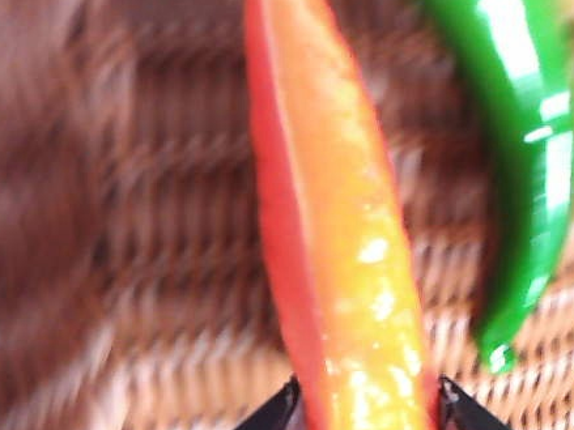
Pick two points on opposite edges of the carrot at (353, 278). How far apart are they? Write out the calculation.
Physical size ≈ 2.6 cm
Opposite edges: (273, 292), (411, 268)
Size in pixels = √((411 - 273)² + (292 - 268)²) = 140 px
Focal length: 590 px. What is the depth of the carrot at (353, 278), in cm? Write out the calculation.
Distance from the camera = focal length × physical size / size in pixels = 590 × 2.6 / 140 = 11.0 cm
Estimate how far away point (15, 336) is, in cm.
11.8
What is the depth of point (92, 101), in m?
0.119
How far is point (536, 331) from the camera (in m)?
0.174
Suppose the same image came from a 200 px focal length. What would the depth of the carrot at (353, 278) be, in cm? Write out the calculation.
Distance from the camera = focal length × physical size / size in pixels = 200 × 2.6 / 140 = 3.7 cm
